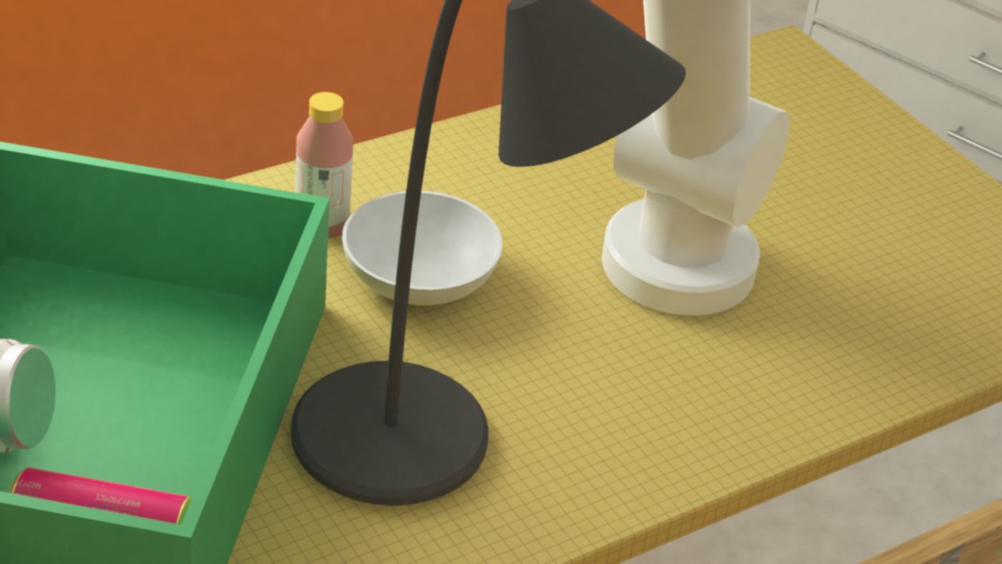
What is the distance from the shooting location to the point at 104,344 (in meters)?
1.548

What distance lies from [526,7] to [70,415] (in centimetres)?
55.6

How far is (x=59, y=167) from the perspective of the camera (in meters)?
1.556

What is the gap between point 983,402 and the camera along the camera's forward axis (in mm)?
1623

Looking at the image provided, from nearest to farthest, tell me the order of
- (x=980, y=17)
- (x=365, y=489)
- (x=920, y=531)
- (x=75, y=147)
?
(x=365, y=489) < (x=75, y=147) < (x=920, y=531) < (x=980, y=17)

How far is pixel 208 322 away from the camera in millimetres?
1582

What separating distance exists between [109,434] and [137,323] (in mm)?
139

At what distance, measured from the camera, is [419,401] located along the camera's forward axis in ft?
4.941

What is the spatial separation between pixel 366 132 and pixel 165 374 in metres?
0.715

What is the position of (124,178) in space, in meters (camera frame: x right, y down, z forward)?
(-0.322, -0.088, 1.552)

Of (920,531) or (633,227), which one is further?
(920,531)

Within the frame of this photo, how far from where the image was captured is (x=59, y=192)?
5.162 ft

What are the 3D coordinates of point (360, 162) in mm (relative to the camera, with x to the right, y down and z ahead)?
(-139, -118, 1790)

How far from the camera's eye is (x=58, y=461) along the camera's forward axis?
143.7cm

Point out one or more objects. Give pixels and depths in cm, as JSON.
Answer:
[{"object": "bottle", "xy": [326, 158], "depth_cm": 163.4}]

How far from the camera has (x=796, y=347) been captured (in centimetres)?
163.1

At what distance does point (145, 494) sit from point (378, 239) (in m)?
0.412
